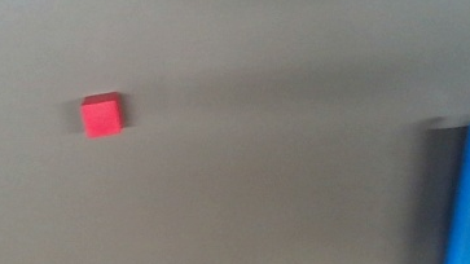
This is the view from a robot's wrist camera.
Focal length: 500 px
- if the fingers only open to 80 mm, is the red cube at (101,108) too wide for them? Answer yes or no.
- No
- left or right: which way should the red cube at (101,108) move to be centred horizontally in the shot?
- Right
